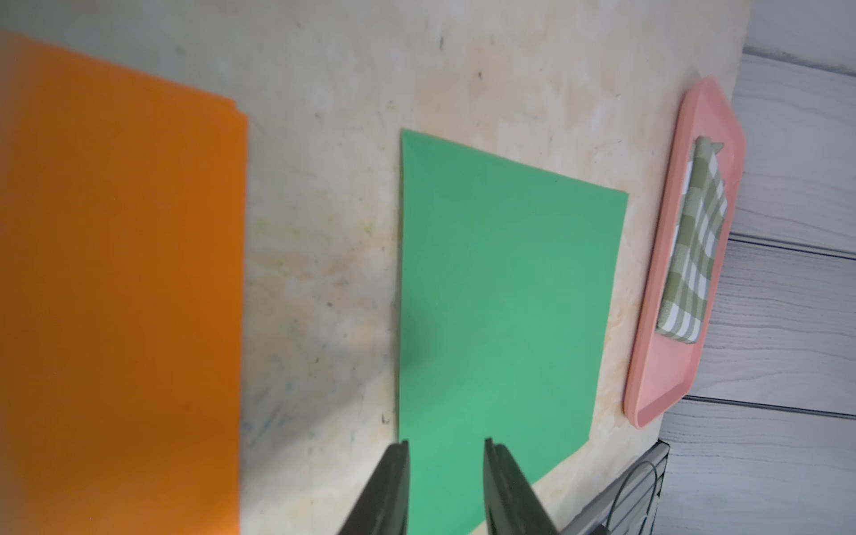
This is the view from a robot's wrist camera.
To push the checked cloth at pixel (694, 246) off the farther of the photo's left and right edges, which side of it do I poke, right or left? Right.
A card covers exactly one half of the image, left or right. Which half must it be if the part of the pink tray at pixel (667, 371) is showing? Left.
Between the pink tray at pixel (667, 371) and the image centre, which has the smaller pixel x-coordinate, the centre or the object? The centre.
